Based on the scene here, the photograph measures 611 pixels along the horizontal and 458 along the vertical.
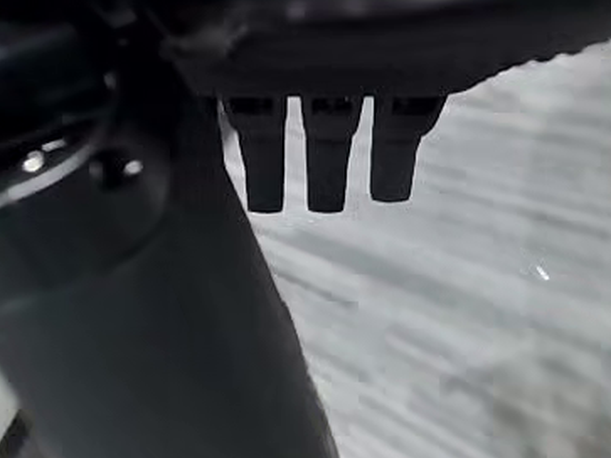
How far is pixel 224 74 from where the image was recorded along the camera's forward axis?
73 mm

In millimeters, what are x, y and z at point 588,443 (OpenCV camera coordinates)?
(303, 231, 578)

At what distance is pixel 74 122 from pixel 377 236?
0.705m

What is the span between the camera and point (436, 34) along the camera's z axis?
6.2 cm

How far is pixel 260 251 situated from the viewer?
8.2 centimetres

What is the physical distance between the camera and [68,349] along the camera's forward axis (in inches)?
2.39

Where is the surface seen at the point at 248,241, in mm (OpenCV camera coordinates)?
(-9, 2, 77)

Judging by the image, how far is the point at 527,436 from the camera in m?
0.598

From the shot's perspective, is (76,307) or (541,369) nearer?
(76,307)

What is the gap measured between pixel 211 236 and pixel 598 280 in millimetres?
662

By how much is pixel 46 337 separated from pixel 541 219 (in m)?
0.691

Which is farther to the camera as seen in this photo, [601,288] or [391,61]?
[601,288]

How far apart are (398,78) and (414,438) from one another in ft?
2.103

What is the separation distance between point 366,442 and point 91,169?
682 millimetres

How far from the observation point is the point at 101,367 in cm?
6.3

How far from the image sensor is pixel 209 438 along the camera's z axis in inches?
2.97

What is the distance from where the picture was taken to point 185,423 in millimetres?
72

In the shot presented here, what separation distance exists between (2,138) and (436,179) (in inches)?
28.33

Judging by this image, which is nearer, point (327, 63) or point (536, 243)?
point (327, 63)

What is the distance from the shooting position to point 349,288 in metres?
0.744

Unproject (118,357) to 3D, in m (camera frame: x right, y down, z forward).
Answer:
(-0.023, 0.016, 0.063)
